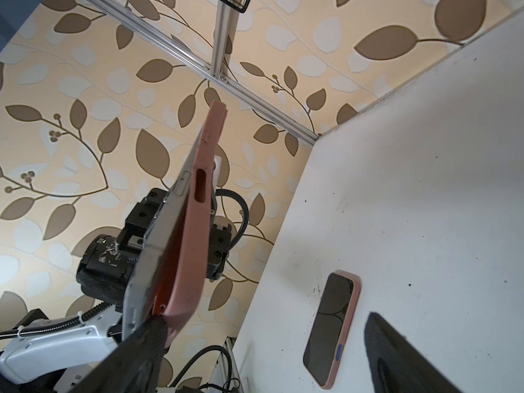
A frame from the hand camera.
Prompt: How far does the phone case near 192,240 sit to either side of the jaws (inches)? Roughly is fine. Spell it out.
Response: Left: one inch.

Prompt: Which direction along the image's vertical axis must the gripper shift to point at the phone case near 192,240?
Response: Up.

